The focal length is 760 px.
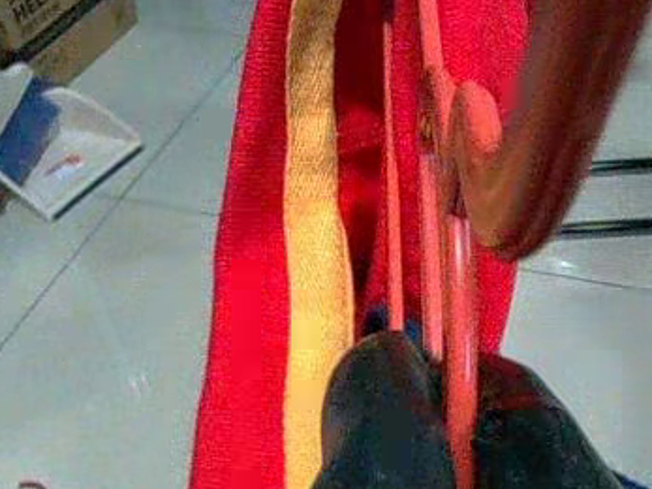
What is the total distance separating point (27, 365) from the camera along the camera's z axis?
1.03 metres

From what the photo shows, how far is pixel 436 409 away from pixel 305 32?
91 millimetres

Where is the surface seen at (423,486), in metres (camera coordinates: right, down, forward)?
(0.008, 0.020, 0.061)

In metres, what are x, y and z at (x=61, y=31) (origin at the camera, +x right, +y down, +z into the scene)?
(-0.479, -0.384, 1.457)

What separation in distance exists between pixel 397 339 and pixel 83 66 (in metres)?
1.55

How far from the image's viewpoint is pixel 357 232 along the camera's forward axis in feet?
0.47

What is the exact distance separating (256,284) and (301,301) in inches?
0.42

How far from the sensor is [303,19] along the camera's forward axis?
14.2 cm

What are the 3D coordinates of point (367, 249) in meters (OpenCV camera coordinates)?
(0.008, 0.001, 0.143)

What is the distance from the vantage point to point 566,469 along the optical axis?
6.3 centimetres

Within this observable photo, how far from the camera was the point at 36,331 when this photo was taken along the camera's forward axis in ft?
3.49

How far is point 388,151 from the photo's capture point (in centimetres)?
14.0

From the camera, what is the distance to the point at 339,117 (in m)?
0.15

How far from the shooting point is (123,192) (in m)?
1.24

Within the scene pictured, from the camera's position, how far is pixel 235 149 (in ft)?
0.50

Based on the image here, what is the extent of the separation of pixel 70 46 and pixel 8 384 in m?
0.72

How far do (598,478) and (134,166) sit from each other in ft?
4.18
